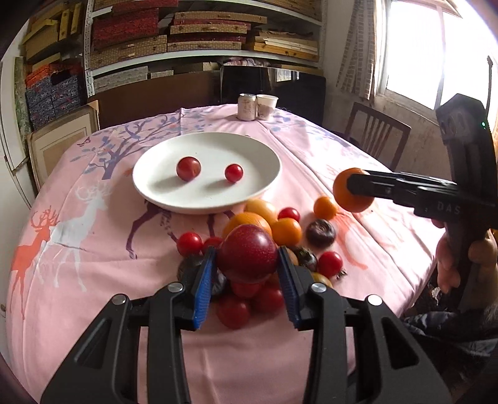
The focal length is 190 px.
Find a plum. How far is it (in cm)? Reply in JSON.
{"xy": [247, 253], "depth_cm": 10.2}
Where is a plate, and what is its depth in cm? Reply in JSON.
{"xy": [149, 183], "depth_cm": 29.2}
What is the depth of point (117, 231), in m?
0.228
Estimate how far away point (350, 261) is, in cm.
20.7
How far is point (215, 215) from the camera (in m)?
0.266
